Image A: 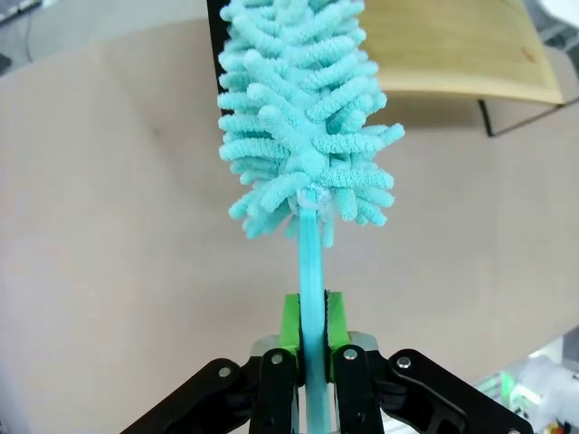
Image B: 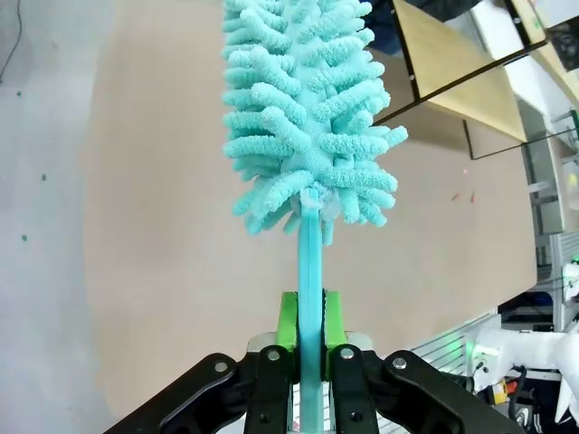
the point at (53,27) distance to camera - 35.9 centimetres
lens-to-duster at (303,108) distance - 11.2 centimetres
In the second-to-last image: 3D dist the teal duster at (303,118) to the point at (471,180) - 42.5 centimetres
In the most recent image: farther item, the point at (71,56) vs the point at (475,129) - the point at (475,129)
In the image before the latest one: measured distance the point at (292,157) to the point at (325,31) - 5.4 centimetres
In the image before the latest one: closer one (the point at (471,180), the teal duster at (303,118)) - the teal duster at (303,118)
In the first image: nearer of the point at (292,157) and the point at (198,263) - the point at (292,157)
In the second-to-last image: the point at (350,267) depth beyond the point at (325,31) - 29.2 centimetres
